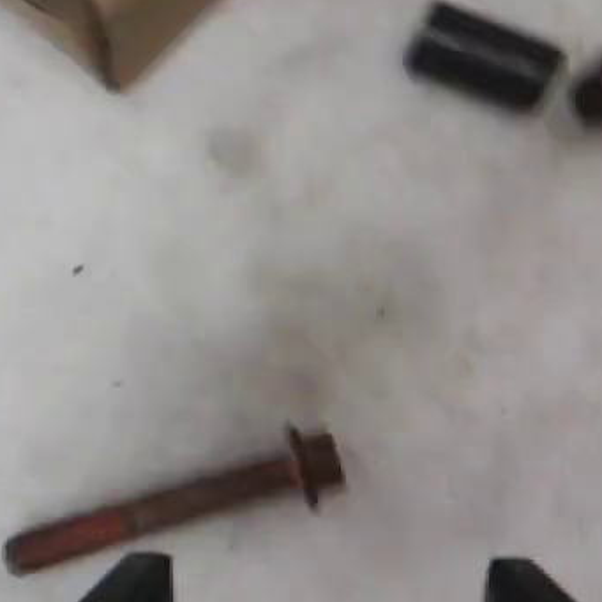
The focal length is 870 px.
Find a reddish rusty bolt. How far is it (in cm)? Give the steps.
Location: (308, 470)
Edge pixels: (25, 531), (338, 459)
Size in the image = sqrt((338 - 25)^2 + (531 - 459)^2) = 321 px
Actual size: about 7.1 cm
Distance from the camera = focal length * actual size / size in the image = 870 * 7.1 / 321 = 19.2 cm
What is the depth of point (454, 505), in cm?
19.9
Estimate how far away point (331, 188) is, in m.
0.21
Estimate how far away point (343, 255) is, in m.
0.20
